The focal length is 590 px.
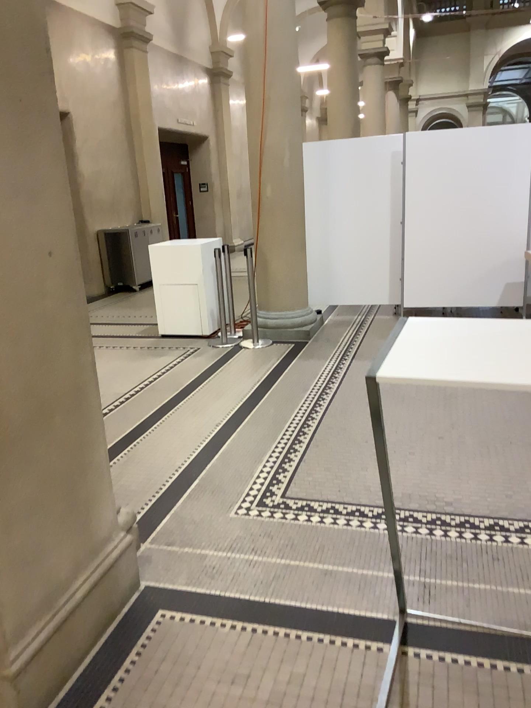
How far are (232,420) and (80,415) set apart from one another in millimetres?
2011

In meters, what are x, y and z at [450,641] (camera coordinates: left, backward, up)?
(-0.62, -1.96, -0.99)

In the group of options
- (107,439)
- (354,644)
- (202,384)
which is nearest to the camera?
(354,644)

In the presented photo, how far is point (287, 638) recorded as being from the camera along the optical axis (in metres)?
2.03

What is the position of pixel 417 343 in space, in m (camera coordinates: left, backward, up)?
(-0.41, -1.56, 0.01)

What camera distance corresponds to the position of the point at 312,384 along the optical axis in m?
4.53

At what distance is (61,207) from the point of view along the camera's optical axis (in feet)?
6.19

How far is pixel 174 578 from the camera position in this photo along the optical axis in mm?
2395

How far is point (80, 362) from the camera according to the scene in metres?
1.98

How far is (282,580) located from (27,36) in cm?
209

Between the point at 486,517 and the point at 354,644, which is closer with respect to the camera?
the point at 354,644

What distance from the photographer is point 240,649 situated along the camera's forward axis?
78.7 inches

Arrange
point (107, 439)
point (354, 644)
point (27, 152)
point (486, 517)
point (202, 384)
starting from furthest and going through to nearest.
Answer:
point (202, 384) > point (107, 439) > point (486, 517) > point (354, 644) > point (27, 152)

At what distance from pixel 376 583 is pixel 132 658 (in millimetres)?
934

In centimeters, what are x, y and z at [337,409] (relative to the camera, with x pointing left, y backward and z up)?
(-50, -404, -43)

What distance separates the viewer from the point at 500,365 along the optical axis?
1374 millimetres

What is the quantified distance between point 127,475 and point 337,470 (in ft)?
3.80

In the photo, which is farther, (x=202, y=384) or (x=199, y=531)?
(x=202, y=384)

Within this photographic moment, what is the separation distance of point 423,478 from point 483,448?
20.9 inches

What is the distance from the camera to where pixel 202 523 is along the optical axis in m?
2.79

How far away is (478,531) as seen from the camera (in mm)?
2574

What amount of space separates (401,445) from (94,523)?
76.3 inches
